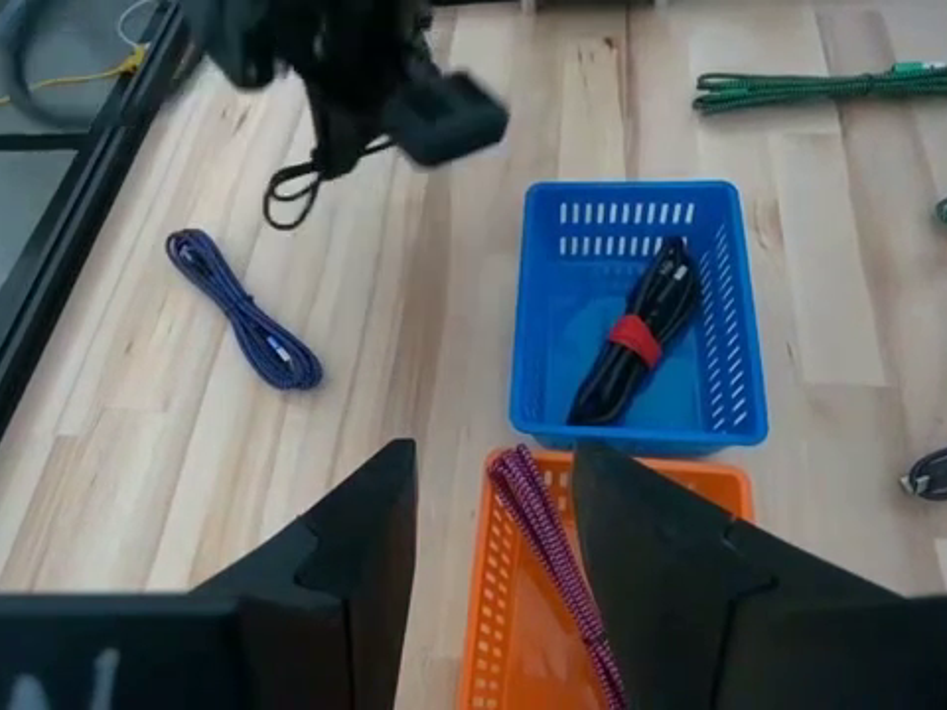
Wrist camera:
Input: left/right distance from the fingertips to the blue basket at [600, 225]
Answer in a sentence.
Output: To be in line with the blue basket at [600, 225], the fingertips should slide 8.4 centimeters to the right.
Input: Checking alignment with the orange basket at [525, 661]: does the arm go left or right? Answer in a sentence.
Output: To grasp the orange basket at [525, 661], the jaws have to slide right.
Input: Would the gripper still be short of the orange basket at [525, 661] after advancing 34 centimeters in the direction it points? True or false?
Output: False.
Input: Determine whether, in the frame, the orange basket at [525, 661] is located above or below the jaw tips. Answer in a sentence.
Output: In the frame, the orange basket at [525, 661] is below the jaw tips.
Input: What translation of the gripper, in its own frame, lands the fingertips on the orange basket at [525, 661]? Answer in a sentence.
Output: The TCP reaches the orange basket at [525, 661] after a tool-frame translation of 2.9 centimeters to the right, 17.7 centimeters down and 13.4 centimeters forward.
